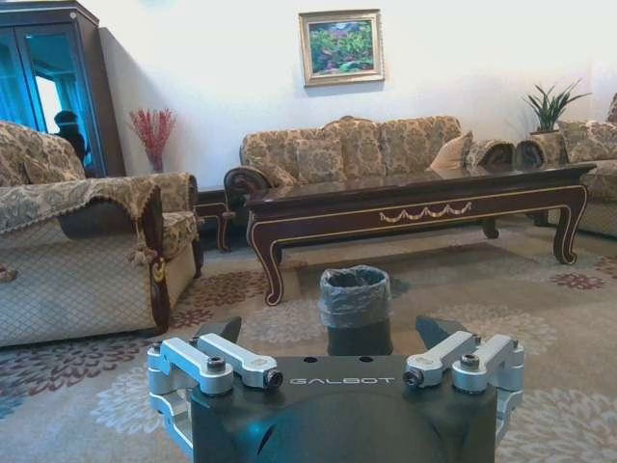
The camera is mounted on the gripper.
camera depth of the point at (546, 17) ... 3.7 m.
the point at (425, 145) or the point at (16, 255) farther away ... The point at (425, 145).
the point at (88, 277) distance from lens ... 1.5 m.
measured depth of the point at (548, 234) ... 2.6 m.
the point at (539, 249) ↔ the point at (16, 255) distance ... 2.6 m.
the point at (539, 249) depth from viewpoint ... 2.3 m.
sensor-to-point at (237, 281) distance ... 2.3 m.
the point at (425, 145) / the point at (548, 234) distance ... 1.4 m.
